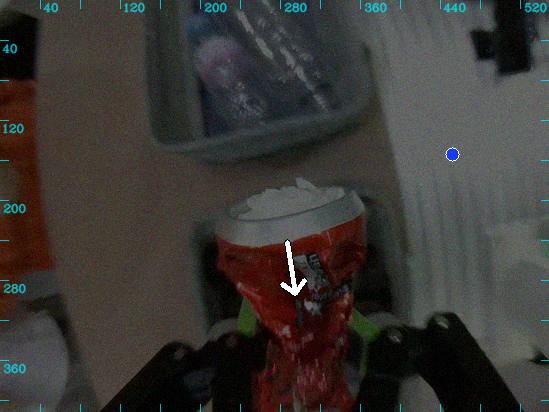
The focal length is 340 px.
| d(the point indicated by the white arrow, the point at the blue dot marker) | 46.2 cm |
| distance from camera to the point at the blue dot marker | 46.9 cm |
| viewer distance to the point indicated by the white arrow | 10.9 cm |
